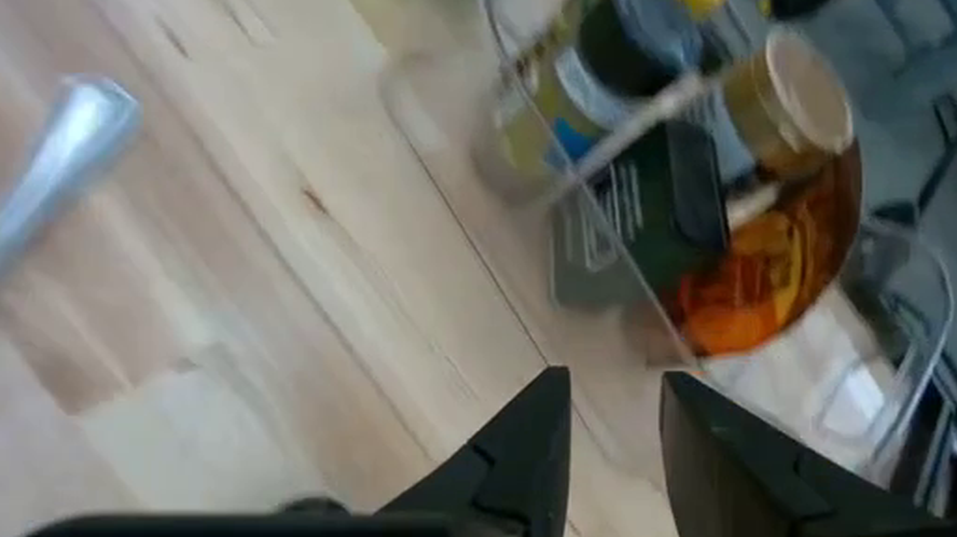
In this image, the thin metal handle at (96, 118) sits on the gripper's left.
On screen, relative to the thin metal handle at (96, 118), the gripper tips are lower.
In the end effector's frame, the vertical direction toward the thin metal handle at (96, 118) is up.
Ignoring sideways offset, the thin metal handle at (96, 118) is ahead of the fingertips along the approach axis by 0.114m.
